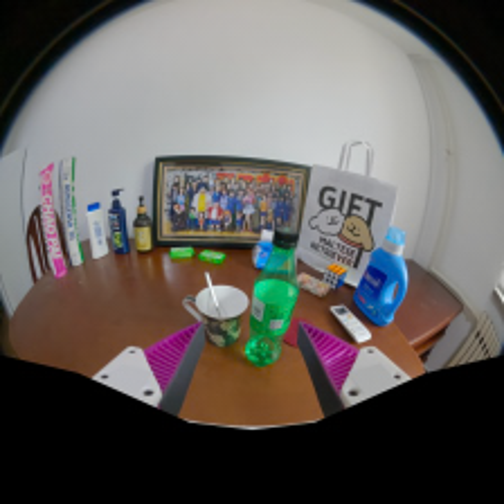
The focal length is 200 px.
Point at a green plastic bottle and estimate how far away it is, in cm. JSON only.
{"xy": [275, 289], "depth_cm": 24.6}
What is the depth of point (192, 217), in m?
0.723
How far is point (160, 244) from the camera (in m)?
0.716
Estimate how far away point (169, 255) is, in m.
0.670
